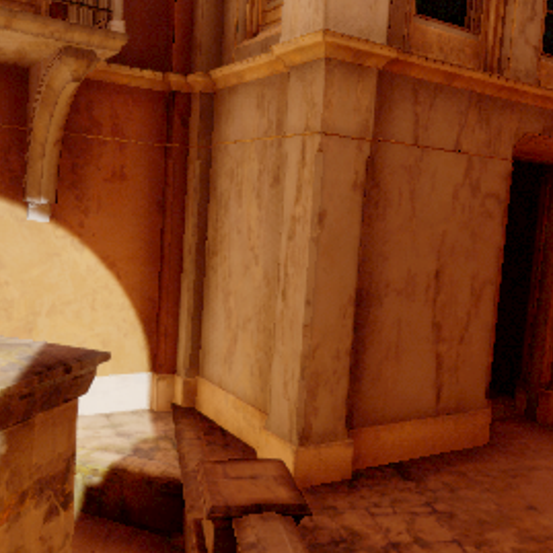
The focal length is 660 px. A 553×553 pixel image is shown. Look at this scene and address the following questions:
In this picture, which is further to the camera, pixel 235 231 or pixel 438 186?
pixel 235 231

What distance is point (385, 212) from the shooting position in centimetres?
729

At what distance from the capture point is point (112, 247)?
9016 millimetres

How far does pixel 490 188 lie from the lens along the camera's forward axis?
8114mm

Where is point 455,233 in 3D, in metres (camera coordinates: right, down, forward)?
(2.17, -0.52, 7.89)

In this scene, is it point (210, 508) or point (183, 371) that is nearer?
point (210, 508)

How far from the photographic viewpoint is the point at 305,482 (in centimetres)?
688

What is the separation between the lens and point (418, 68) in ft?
23.6

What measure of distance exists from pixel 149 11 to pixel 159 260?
3362 mm

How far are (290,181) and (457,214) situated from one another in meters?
2.23

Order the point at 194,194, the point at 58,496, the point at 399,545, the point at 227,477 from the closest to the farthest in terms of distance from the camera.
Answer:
the point at 58,496 < the point at 227,477 < the point at 399,545 < the point at 194,194

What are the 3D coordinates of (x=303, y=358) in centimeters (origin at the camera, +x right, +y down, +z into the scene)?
(28, 85, 677)

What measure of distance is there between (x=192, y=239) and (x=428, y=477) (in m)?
4.38

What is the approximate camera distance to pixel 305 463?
22.5ft

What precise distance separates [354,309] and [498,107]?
3.23m

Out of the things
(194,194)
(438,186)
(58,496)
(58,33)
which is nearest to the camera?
(58,496)

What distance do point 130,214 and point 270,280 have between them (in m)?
2.53

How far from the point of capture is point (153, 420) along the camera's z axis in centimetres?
900

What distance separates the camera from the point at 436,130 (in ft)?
24.7

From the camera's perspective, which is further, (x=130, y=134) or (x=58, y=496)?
(x=130, y=134)

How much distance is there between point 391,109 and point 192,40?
10.9 feet

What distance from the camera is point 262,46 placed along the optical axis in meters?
8.00

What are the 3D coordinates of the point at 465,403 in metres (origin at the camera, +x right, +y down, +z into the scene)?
(2.44, 1.64, 8.35)
